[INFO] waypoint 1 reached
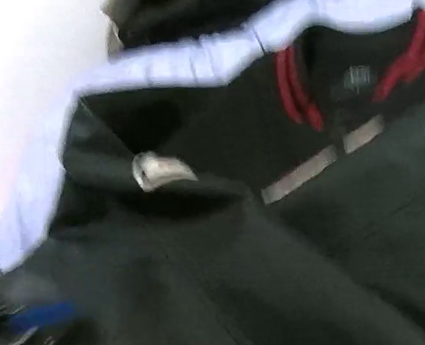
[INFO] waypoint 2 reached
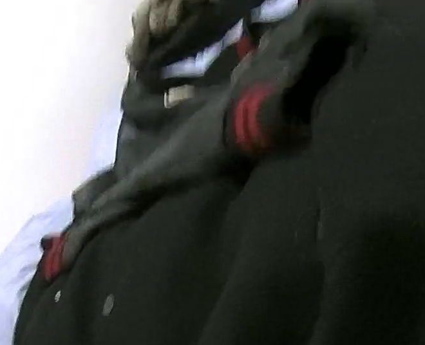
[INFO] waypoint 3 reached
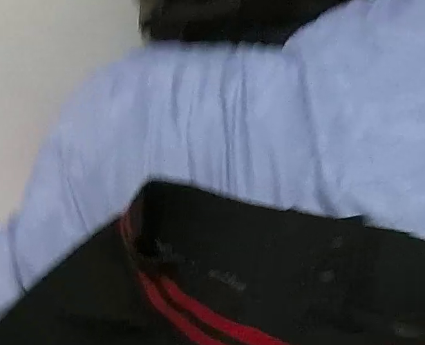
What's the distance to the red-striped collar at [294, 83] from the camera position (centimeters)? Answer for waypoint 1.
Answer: 35.2 cm
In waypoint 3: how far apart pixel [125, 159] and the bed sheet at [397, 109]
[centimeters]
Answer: 27.7 cm
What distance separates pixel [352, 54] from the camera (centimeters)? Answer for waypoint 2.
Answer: 21.2 cm
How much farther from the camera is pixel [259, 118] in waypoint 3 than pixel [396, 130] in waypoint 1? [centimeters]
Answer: 17.9 cm
